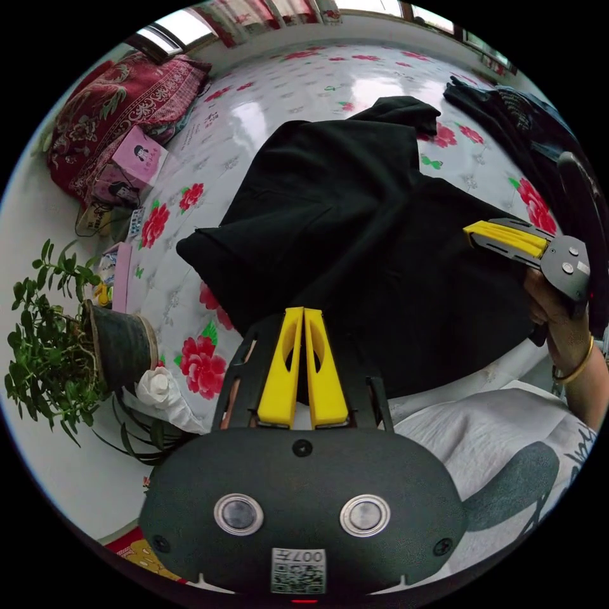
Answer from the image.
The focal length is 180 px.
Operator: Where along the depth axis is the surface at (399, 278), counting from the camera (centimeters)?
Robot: 19.5 centimeters
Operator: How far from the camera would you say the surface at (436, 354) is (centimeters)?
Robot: 18.7 centimeters
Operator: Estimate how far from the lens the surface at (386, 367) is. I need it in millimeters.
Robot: 198 millimeters
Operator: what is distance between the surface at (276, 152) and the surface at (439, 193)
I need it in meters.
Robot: 0.268 meters
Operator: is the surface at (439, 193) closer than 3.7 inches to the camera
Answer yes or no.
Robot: No
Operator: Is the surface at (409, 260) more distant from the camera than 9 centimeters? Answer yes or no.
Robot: Yes
